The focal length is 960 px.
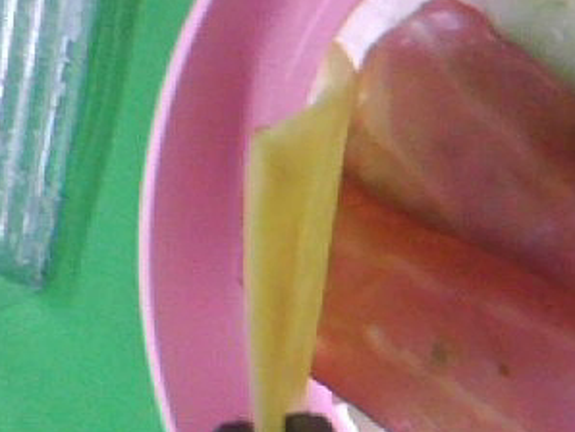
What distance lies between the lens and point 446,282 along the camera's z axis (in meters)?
0.165

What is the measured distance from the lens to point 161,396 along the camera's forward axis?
8.31 inches

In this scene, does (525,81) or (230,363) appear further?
(230,363)

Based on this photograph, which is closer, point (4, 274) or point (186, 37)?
point (186, 37)

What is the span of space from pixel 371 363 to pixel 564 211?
4.4 cm

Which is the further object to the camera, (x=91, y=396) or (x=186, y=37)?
(x=91, y=396)

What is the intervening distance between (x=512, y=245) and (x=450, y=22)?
39 mm

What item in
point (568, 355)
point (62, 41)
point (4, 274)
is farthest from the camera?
point (4, 274)

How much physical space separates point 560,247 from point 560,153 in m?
0.015

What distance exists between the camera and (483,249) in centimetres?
16.2

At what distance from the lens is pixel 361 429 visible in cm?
18.5

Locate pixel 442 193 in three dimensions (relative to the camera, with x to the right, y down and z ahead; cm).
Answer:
(2.6, -0.4, 16.4)

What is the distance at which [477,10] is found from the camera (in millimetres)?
164

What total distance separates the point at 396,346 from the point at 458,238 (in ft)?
0.075

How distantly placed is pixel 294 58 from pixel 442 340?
7.0 cm

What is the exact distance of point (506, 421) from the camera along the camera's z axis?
0.164 metres

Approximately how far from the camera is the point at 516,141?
0.158 m

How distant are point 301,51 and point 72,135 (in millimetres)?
87

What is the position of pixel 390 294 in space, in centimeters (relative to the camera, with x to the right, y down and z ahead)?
(1.8, 1.4, 17.0)

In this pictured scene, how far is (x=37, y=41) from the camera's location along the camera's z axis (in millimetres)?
262

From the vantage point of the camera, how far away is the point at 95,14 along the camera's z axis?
0.251 metres

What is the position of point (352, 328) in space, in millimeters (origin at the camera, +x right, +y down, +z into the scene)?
(12, 21, 175)

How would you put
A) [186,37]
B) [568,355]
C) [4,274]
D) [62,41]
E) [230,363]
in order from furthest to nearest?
[4,274], [62,41], [230,363], [186,37], [568,355]
